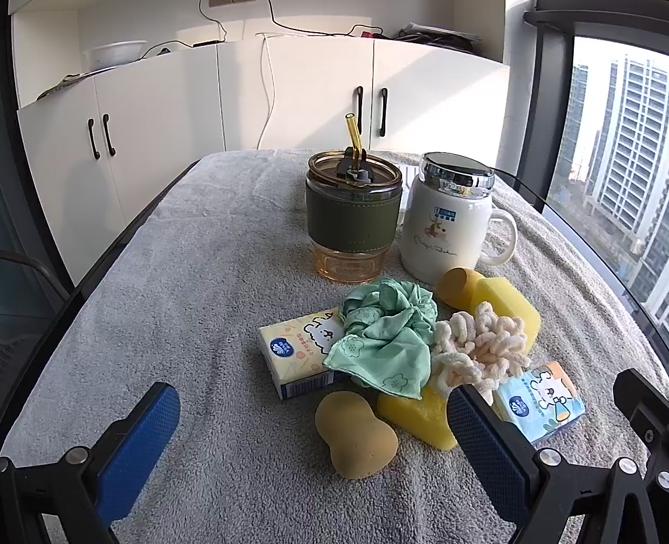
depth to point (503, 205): 488 mm
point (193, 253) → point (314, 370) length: 231 mm
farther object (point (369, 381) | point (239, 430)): point (239, 430)
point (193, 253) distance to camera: 358 mm
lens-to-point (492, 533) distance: 132 mm
